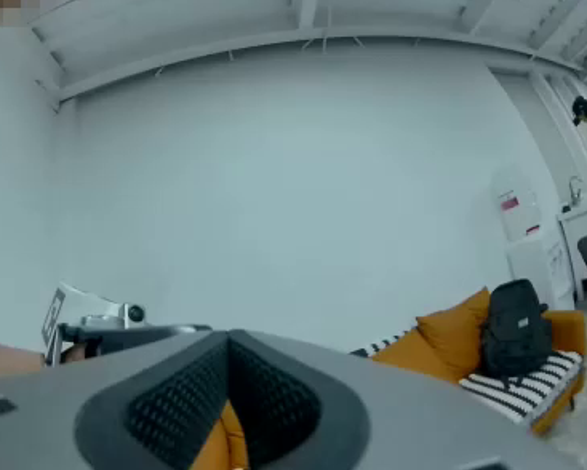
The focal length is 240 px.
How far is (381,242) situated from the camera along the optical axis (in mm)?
1391

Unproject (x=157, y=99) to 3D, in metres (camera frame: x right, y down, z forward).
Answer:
(-0.896, -0.944, 1.338)

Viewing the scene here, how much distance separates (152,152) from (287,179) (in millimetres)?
848

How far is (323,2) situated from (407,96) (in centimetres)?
92.5

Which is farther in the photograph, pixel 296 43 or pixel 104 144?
pixel 296 43

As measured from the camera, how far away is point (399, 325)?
131.1cm

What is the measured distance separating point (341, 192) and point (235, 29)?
52.56 inches

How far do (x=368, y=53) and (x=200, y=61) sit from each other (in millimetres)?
1347

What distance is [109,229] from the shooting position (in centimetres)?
113.1

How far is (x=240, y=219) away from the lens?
1.283 m

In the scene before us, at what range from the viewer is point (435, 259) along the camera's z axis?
1419 mm

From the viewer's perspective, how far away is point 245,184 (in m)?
1.326

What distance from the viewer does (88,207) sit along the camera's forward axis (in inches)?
44.29

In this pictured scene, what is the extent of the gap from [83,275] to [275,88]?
67.85 inches

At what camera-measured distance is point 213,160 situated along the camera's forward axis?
1.321m

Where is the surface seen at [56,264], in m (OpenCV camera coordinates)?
(-1.380, 0.213, 1.006)

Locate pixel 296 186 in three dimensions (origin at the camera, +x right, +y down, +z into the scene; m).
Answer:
(0.023, -0.274, 1.374)

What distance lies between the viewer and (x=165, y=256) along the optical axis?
1172 mm

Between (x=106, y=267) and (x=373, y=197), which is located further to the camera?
(x=373, y=197)

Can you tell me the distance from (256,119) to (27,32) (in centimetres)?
164.0

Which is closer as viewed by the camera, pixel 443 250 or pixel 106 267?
pixel 106 267
